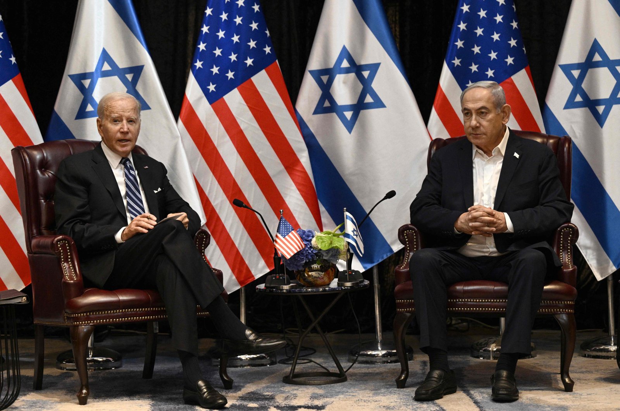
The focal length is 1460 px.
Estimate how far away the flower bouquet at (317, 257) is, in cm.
682.0
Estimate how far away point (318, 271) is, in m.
6.83
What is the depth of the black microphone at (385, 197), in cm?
692.6
